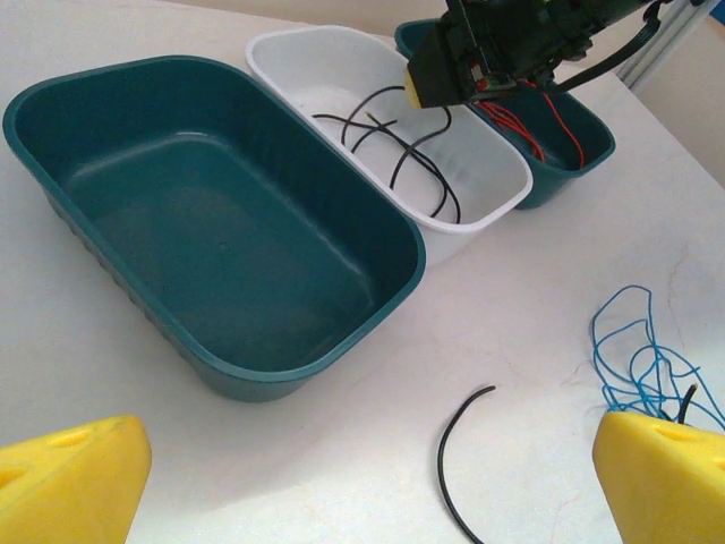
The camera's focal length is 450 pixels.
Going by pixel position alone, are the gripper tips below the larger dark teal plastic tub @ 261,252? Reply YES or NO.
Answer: YES.
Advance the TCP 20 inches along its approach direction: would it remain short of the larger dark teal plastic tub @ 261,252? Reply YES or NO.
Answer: NO
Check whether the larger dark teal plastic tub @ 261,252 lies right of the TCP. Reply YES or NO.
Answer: NO
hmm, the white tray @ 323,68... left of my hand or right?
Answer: Left, judging by the image.
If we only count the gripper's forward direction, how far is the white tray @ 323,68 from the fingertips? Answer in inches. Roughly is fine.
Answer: 16 inches forward.
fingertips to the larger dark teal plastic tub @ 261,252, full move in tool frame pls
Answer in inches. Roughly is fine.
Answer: Shift 3 inches left, 2 inches down and 9 inches forward.
